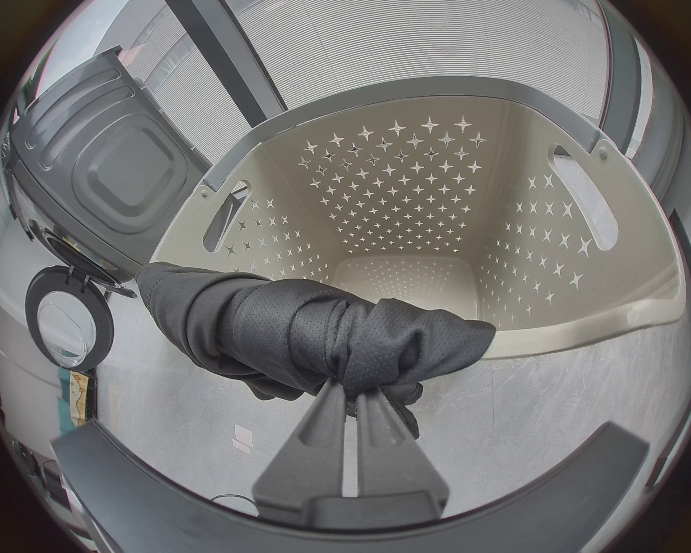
Checking: how far is the laundry basket at <402, 166> from my camera right now in cm?
Answer:
23.5
Do you think point <409, 273> or point <457, 310> is closer to the camera?
Answer:
point <457, 310>
If you measured from the camera, would point <464, 262> or point <442, 433> be closer?
Answer:
point <442, 433>
Point <319, 274>: how much farther than point <335, 208> in cm?
Answer:
7.0
